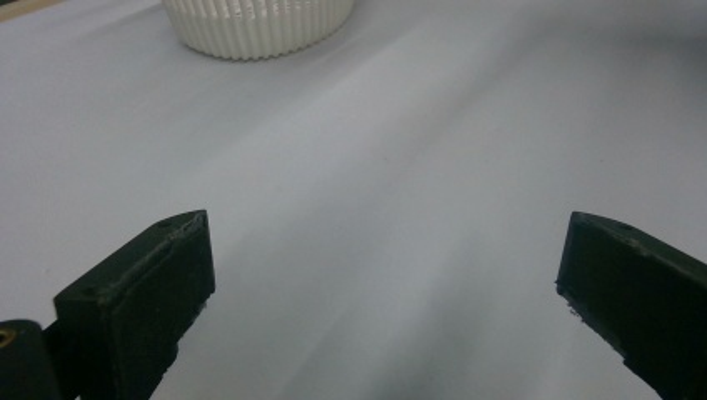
For this image, is the camera closer to the spot at (159, 24) or not, when compared with the spot at (569, 145)?
no
What's the distance to the basket at (259, 27) from the camera position, in inches? Use a full sentence.
The camera depth at the basket at (259, 27) is 9.2 inches.
What's the z-distance of the spot at (95, 130) from the camera, in inches? Use a full sentence.
The camera depth at the spot at (95, 130) is 8.1 inches.
Checking: how far is the spot at (571, 325) from my camera right now, in inches? Use a full sentence.
The spot at (571, 325) appears at a camera distance of 5.5 inches.
Please report the distance between the lens and the spot at (347, 145). I need it in inches. Use a full sentence.
In camera coordinates, the spot at (347, 145) has a depth of 7.9 inches.
What distance is the spot at (265, 230) from the camera at, in inches? Use a full sentence.
The camera's distance to the spot at (265, 230) comes out to 6.5 inches.
What distance is there between the basket at (259, 27) and the spot at (265, 230), in inches? Use a full sentence.
Measured point to point, the basket at (259, 27) and the spot at (265, 230) are 5.8 inches apart.
